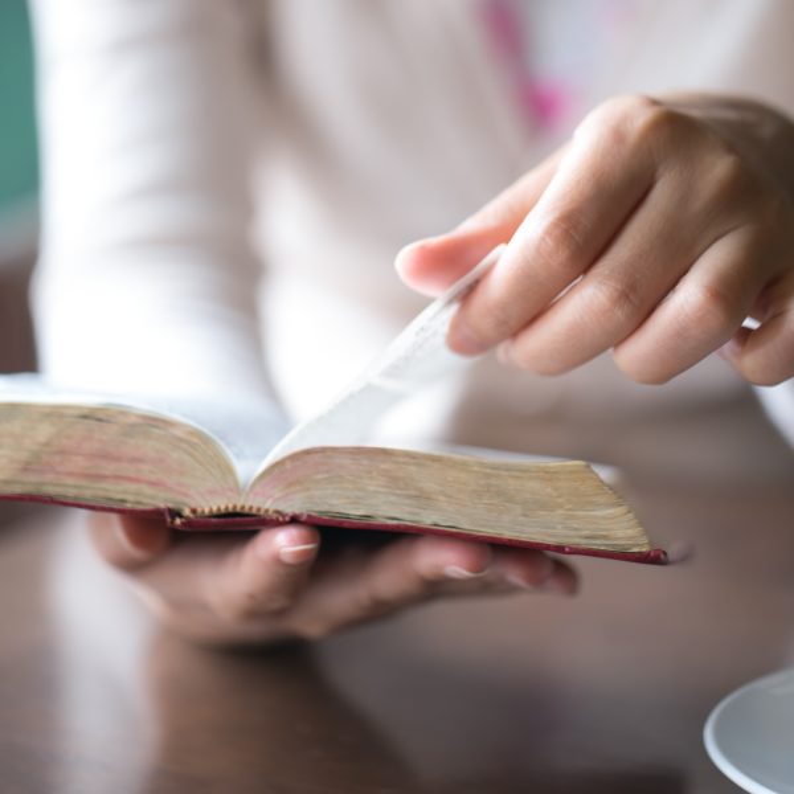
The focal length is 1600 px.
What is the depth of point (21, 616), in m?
0.651
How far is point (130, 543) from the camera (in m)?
0.532
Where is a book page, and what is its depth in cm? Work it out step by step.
Location: (388, 375)
Edge pixels: (258, 473), (502, 250)
Apparent size = √((502 − 258)² + (473 − 250)²) = 331 px
Actual size ≈ 10.5 cm
Distance from the camera = focal length × actual size ÷ apparent size = 1600 × 10.5 ÷ 331 = 50.8 cm
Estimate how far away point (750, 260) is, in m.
0.494
